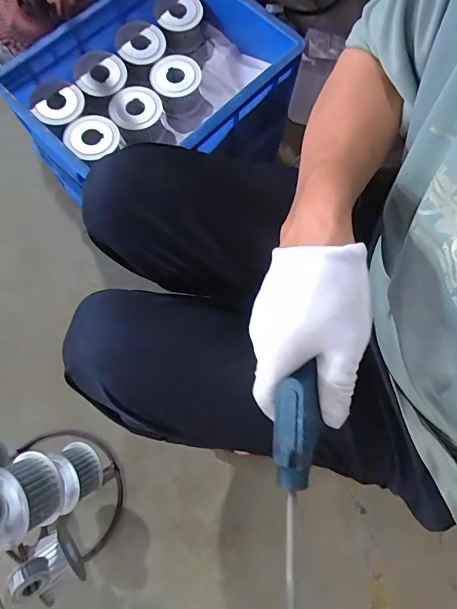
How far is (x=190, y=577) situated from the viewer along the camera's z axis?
643 millimetres

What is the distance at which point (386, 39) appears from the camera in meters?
0.294

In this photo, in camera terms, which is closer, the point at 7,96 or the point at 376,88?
the point at 376,88

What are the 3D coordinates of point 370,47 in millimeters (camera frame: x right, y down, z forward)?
(117, -211, 315)

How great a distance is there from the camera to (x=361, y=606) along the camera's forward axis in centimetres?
64.6

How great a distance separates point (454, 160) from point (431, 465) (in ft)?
0.886

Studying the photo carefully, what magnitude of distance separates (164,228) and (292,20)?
0.886 meters

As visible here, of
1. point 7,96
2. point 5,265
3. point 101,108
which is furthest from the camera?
point 5,265

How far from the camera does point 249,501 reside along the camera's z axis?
669 millimetres

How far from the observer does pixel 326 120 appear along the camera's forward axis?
1.011ft

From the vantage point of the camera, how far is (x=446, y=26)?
0.239 m

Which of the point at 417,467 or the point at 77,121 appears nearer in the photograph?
the point at 417,467

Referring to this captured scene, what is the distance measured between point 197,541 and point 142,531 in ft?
0.313

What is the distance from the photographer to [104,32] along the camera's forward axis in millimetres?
607

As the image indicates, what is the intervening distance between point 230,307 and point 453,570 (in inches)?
25.92

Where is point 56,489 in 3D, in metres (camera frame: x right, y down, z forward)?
(-0.193, 0.207, 0.429)

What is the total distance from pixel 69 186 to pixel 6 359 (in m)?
0.338

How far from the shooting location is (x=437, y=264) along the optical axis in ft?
0.880

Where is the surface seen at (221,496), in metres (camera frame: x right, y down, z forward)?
(-0.012, 0.337, 0.674)

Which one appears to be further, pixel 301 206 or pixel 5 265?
pixel 5 265

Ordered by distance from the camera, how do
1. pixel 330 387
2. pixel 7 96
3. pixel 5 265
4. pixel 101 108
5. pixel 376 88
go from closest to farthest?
pixel 330 387 < pixel 376 88 < pixel 7 96 < pixel 101 108 < pixel 5 265

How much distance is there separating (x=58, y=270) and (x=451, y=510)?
2.377ft

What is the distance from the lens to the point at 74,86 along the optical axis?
1.967 ft
